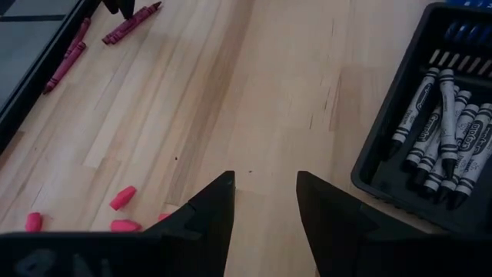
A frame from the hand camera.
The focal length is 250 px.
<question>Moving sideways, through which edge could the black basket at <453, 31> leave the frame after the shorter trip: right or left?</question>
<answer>Right.</answer>
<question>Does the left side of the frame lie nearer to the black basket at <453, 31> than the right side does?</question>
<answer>No.</answer>
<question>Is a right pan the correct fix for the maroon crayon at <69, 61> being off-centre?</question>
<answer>No.</answer>
